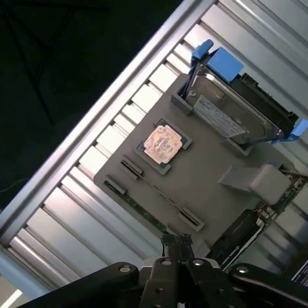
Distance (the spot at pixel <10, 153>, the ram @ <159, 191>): 1.148 m
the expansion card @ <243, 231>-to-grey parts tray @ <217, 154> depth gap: 0.072 m
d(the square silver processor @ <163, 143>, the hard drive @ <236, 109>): 0.136 m
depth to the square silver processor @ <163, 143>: 0.351 m
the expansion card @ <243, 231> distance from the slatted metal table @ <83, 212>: 0.223 m
